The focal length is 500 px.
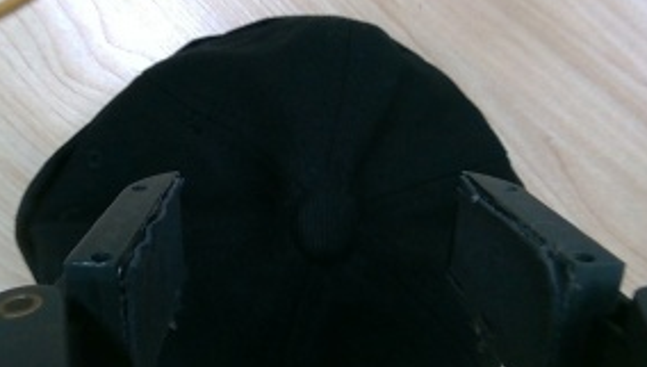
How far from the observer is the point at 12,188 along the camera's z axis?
0.215 m

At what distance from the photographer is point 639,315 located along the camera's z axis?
0.068 m

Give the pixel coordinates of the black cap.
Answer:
[285,131]

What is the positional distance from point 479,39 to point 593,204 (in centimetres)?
9.8

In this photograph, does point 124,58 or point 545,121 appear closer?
point 124,58

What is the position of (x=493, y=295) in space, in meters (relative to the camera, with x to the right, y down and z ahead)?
(0.030, 0.020, 0.091)

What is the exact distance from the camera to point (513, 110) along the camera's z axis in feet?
0.828

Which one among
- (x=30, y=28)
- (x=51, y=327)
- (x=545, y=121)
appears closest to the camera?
(x=51, y=327)

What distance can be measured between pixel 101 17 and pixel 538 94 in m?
0.218

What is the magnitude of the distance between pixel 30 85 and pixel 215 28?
0.091 meters

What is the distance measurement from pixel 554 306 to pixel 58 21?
0.240 meters

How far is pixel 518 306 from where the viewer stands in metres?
0.083

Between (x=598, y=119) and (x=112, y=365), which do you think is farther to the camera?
(x=598, y=119)

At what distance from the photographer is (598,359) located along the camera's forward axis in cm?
7.4

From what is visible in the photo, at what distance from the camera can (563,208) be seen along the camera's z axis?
0.828 ft

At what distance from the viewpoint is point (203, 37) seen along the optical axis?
0.765 ft

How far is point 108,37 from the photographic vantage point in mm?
227

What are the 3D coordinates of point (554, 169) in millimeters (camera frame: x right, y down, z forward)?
(112, -7, 253)
